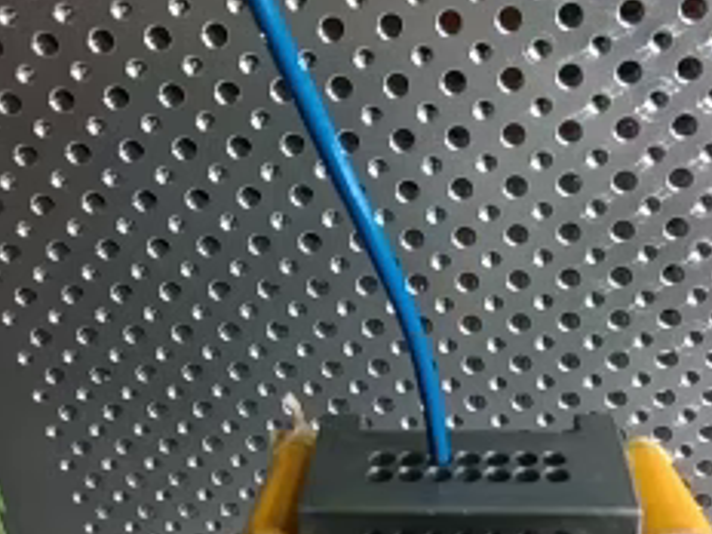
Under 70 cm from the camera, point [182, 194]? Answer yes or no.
yes
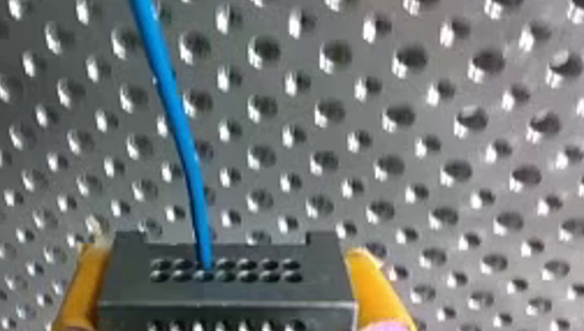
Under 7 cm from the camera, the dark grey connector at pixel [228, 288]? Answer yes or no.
no
